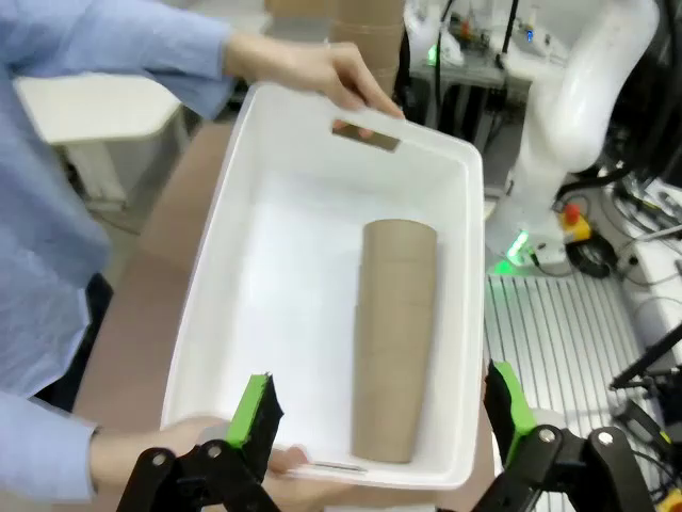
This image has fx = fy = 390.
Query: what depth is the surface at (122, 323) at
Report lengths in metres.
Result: 0.536 metres
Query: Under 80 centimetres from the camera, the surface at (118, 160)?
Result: Nope
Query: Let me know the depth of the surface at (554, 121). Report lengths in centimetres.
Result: 56.6 centimetres
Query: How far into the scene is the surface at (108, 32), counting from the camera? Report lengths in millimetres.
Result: 299 millimetres
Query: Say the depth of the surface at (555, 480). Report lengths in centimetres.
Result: 8.5 centimetres
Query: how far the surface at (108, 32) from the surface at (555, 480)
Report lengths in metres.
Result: 0.480 metres
